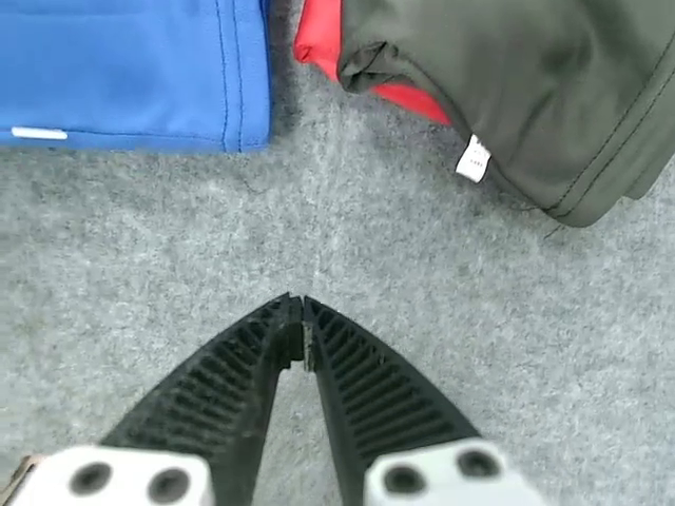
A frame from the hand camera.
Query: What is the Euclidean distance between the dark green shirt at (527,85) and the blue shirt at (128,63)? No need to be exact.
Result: about 0.15m
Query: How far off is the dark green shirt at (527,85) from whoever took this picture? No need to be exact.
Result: about 0.17m
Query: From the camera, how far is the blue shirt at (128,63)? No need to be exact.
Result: about 0.18m
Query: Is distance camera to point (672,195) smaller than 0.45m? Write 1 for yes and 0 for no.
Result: 1
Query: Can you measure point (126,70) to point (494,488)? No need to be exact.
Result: about 0.18m
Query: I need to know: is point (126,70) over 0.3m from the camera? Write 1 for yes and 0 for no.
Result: 0
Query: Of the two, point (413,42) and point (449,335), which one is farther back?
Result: point (449,335)
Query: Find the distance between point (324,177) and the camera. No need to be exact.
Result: about 0.21m
